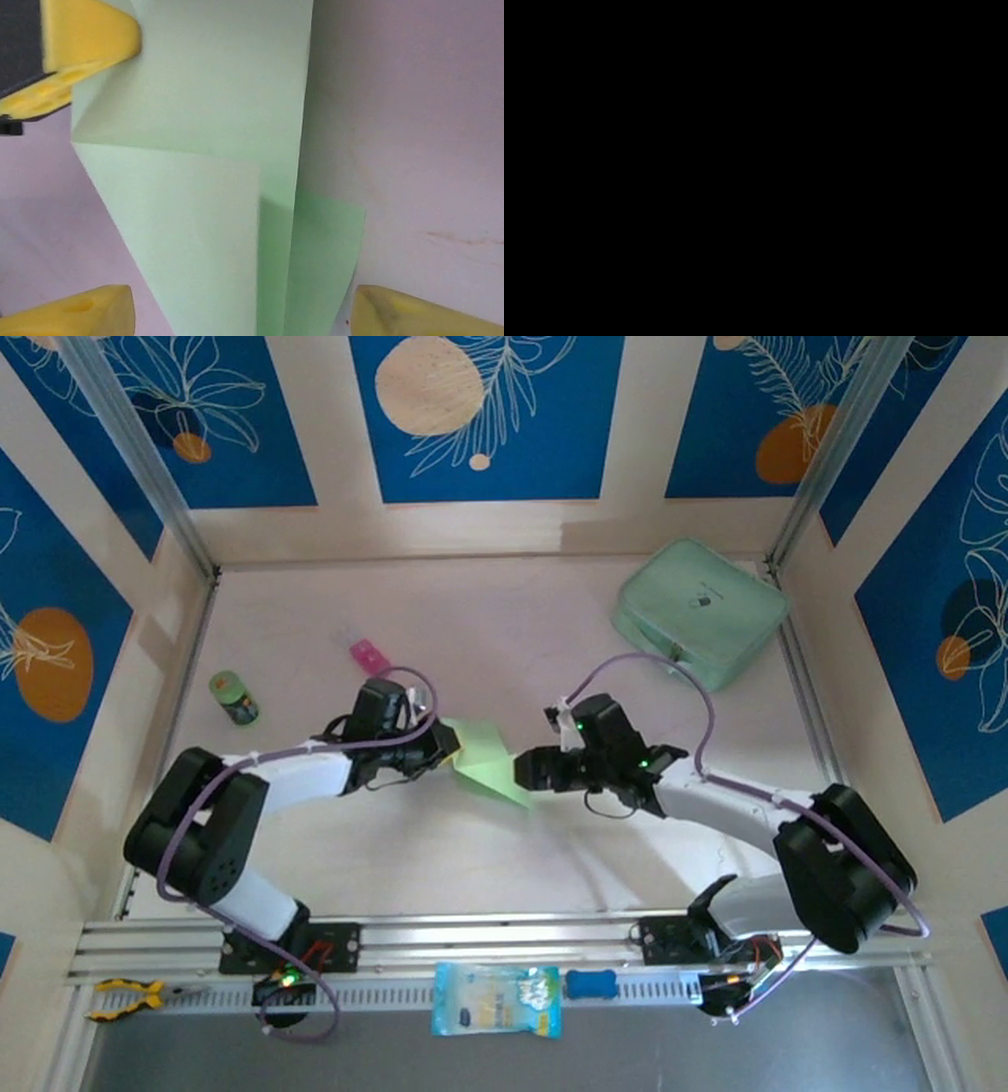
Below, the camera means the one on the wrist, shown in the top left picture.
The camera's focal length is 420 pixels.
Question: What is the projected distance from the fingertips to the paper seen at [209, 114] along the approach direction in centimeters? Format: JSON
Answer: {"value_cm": 7.6}

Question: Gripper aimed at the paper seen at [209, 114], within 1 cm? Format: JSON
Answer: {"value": false}

